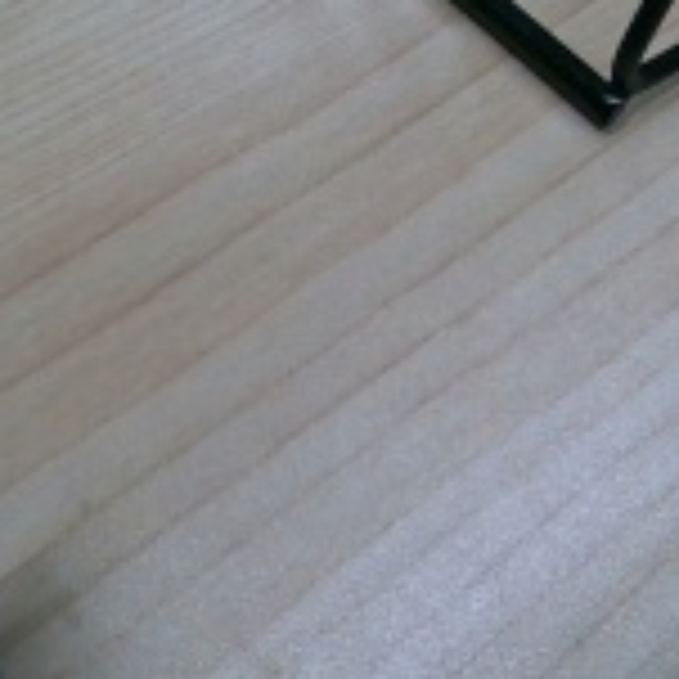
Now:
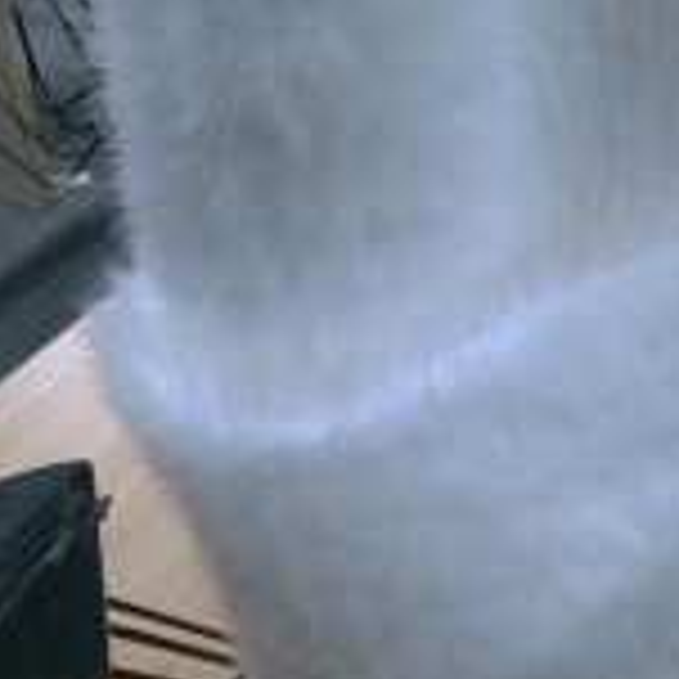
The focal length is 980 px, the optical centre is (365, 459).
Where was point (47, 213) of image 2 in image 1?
out of view
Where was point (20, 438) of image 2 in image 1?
out of view
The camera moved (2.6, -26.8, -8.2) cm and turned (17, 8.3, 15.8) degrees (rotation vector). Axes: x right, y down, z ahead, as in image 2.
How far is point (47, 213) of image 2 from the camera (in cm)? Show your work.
Same point in image 1: out of view, so can't triangulate
Estimated depth ~ 168.1 cm
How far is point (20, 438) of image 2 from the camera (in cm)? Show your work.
Same point in image 1: out of view, so can't triangulate
Estimated depth ~ 47.8 cm
